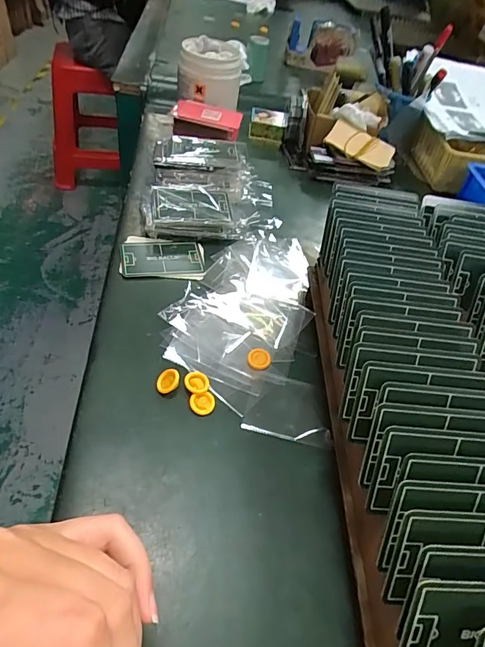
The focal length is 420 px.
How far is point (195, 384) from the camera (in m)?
0.34
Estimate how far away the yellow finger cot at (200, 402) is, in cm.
33.4
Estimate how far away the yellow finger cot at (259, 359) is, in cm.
37.2
